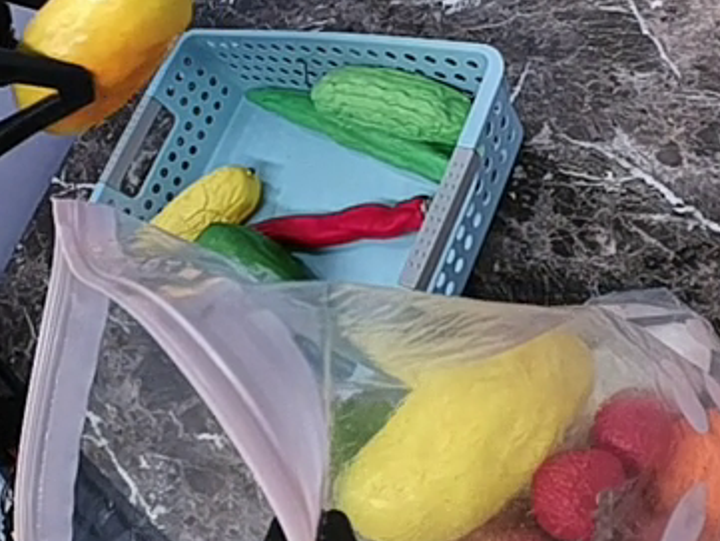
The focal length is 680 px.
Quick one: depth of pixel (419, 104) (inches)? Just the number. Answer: 15.7
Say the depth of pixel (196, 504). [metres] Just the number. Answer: 0.452
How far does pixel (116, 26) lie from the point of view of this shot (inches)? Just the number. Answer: 9.5
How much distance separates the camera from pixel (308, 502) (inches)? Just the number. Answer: 3.4
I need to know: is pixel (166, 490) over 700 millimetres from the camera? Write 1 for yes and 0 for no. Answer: 0
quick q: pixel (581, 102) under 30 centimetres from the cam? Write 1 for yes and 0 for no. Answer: 0
